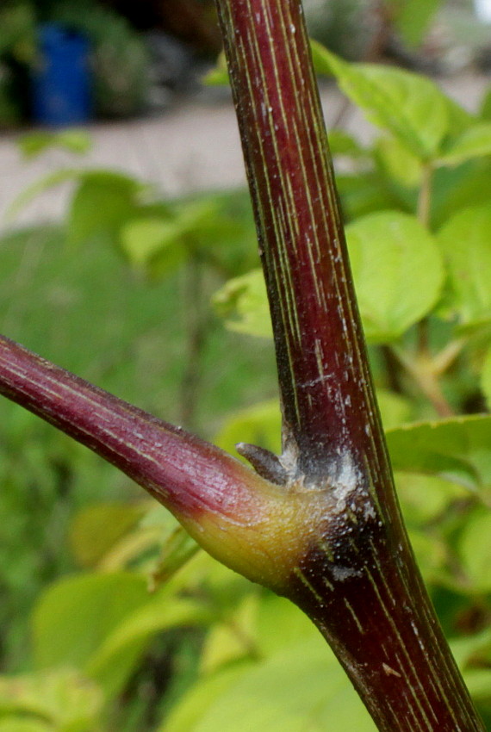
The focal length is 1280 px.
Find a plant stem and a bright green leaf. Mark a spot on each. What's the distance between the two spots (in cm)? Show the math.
Plant stem: pixel (425, 380), depth ≈ 47.3 cm
Bright green leaf: pixel (396, 102), depth ≈ 48.4 cm
Offset across the image ≈ 10.6 cm
Depth offset = 48.4 - 47.3 = 1.1 cm
Straight-line distance = √(offset across the image² + depth offset²) = √(10.6² + 1.1²) = 10.7 cm
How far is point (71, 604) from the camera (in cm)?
57.7
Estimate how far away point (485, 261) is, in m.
0.449
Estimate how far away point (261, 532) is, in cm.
31.4
